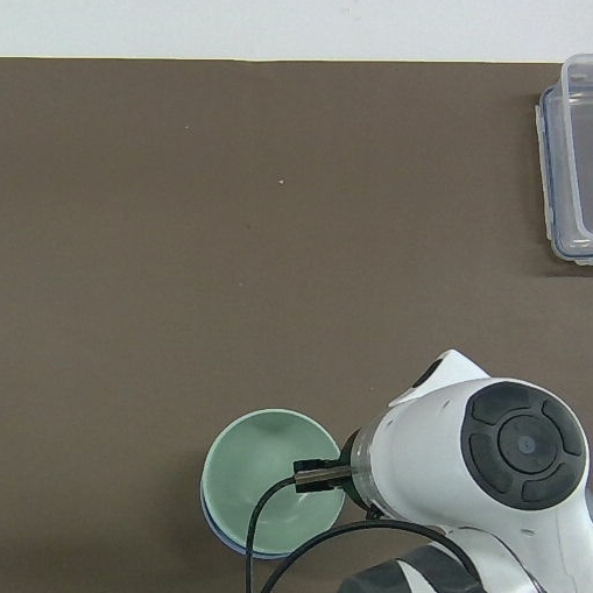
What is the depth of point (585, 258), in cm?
86.6
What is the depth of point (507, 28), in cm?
91.0
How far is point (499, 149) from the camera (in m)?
0.889
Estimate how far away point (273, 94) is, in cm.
89.4
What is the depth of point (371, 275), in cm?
87.7
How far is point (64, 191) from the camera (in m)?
0.885
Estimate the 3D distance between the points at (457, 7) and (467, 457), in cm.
69.8
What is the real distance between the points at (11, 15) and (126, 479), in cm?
54.5
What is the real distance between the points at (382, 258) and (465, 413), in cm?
47.5
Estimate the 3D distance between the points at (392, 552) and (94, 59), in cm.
63.5
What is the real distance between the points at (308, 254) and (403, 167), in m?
0.145
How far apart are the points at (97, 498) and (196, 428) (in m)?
0.128
